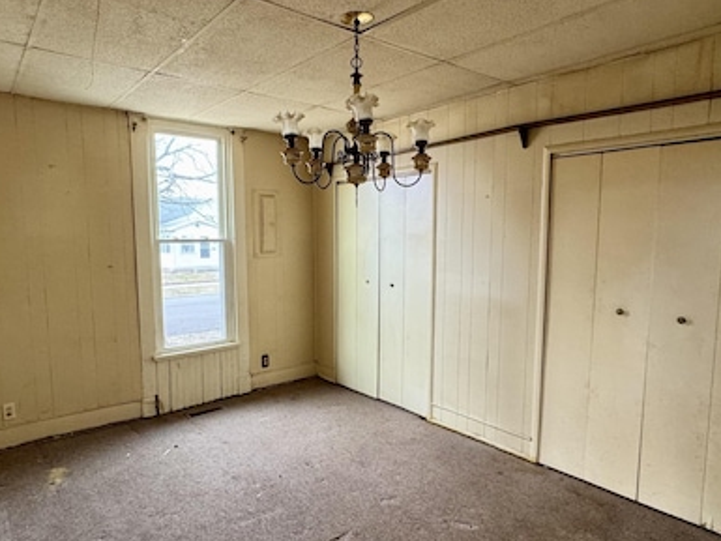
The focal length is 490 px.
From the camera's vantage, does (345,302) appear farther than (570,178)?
Yes

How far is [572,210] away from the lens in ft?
9.32

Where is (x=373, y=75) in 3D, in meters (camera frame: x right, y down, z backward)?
(0.07, -1.11, -2.80)

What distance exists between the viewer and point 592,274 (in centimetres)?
277

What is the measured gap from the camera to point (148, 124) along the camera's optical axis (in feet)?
12.3

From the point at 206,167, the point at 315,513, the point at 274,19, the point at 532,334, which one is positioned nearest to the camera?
the point at 274,19

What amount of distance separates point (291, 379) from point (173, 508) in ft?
7.30

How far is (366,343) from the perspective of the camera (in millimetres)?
4299

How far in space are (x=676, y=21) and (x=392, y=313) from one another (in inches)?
102

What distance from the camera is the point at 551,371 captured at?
117 inches

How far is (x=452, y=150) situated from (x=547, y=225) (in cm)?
91

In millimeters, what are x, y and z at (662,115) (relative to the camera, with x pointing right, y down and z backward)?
(1496, -769, -2472)

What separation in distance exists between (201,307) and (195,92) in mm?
1823

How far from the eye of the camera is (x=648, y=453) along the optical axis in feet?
8.47

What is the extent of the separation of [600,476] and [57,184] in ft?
13.0

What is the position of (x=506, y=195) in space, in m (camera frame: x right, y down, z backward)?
(0.93, -0.47, -3.14)

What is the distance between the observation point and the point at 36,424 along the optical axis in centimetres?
334

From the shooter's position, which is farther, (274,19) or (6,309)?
(6,309)

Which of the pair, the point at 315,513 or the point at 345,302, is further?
the point at 345,302

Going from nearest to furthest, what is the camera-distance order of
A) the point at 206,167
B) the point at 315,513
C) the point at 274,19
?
1. the point at 274,19
2. the point at 315,513
3. the point at 206,167

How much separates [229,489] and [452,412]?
65.6 inches

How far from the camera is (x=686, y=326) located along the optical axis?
243 cm

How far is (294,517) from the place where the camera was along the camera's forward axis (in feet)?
8.11
